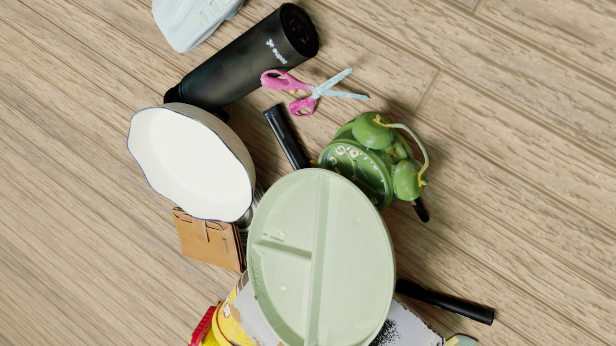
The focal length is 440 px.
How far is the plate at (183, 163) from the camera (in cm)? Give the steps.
Edge pixels: (131, 116), (252, 202)
Real size ≈ 21.3 cm
Apparent size = √((252 − 131)² + (202 − 116)²) = 148 px
Distance = focal length × real size / apparent size = 440 × 21.3 / 148 = 63.3 cm
